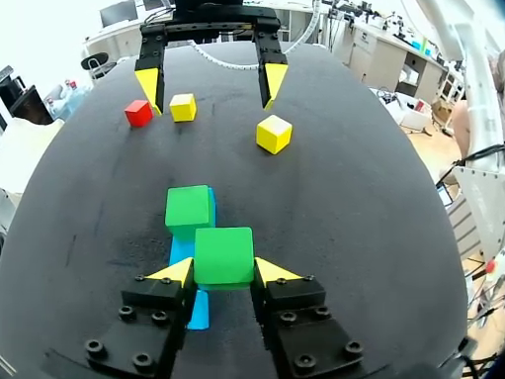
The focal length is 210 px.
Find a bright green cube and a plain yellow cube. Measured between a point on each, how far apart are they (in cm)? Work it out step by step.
Bright green cube: at (223, 254), depth ≈ 10.4 cm
Plain yellow cube: at (273, 134), depth ≈ 22.6 cm
Gap across the image ≈ 10.7 cm
Depth gap = 22.6 - 10.4 = 12.2 cm
Straight-line distance = sqrt(gap across the image^2 + depth gap^2) = sqrt(10.7^2 + 12.2^2) = 16.2 cm
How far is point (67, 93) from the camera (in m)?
1.449
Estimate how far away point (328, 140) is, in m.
0.258
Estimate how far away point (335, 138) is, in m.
0.259
